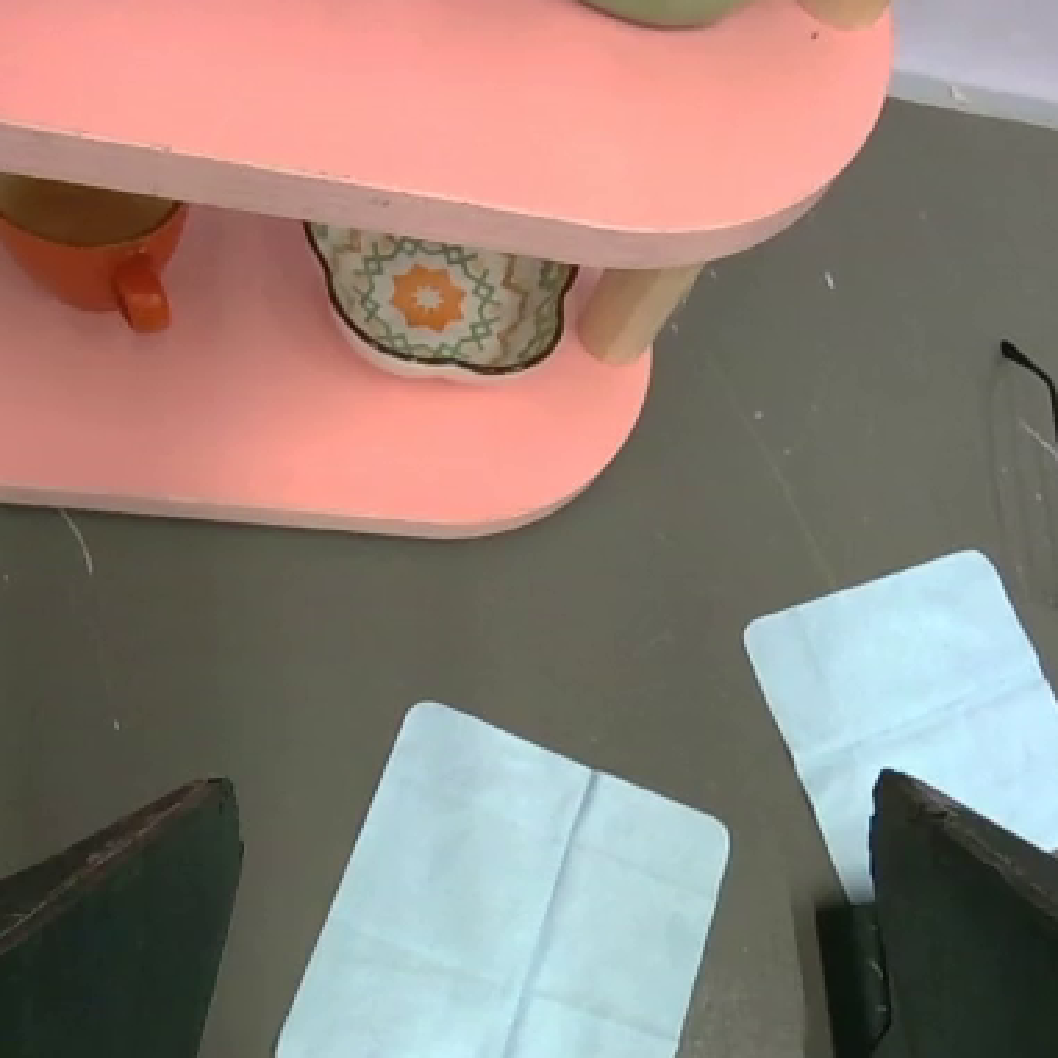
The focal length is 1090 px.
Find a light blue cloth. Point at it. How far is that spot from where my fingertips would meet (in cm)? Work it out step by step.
Where the fingertips would meet: pixel (548, 805), depth ≈ 14.9 cm
Light blue cloth: pixel (506, 962), depth ≈ 38.5 cm
Ahead = object depth − fingertip depth = 38.5 − 14.9 = 23.6 cm
Right of the fingertips ≈ -1.3 cm
Down from the fingertips ≈ 8.6 cm
Total distance = √(ahead² + right² + down²) = √(23.6² + (-1.3)² + 8.6²) = 25.2 cm
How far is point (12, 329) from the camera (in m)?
0.37
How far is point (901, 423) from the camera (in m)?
0.51
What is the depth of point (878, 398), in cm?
50.6
